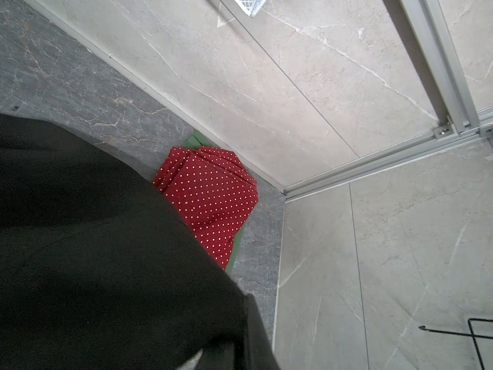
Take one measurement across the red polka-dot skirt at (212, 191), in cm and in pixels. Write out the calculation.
Actual span: about 19.8 cm
Endpoints: (177, 147), (240, 227)
Span in the image = sqrt((240 - 177)^2 + (227 - 147)^2) = 102 px
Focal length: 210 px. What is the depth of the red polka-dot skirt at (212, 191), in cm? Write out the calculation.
Depth = focal length * actual span / span in the image = 210 * 19.8 / 102 = 40.8 cm
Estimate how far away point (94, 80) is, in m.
0.385
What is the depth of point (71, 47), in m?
0.376
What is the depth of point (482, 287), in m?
0.315
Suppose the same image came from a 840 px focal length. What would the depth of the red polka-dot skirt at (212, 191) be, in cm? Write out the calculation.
Depth = focal length * actual span / span in the image = 840 * 19.8 / 102 = 163.1 cm
